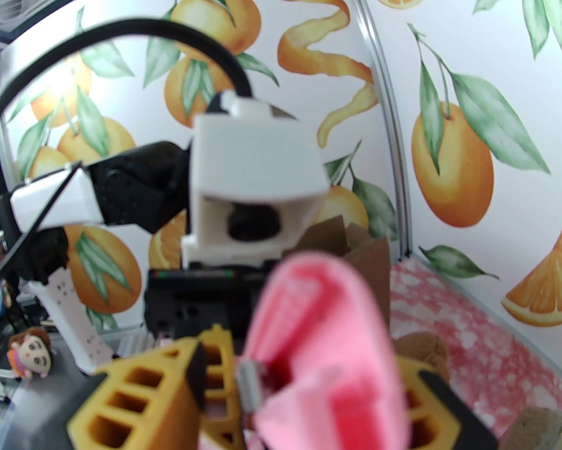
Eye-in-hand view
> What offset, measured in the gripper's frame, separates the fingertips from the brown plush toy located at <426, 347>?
8.8 inches right, 9.1 inches down, 5.5 inches forward.
